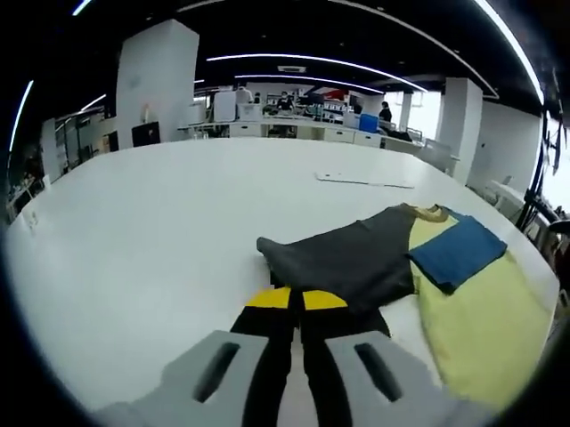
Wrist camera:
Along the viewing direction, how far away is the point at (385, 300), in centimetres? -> 15.5 cm.
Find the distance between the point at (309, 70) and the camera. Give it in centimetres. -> 525.4 cm.
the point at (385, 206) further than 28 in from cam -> No.
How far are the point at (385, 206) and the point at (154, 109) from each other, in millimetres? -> 2660 mm.
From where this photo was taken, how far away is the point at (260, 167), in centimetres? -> 49.0 cm.
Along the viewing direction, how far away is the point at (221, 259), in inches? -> 7.8 in.
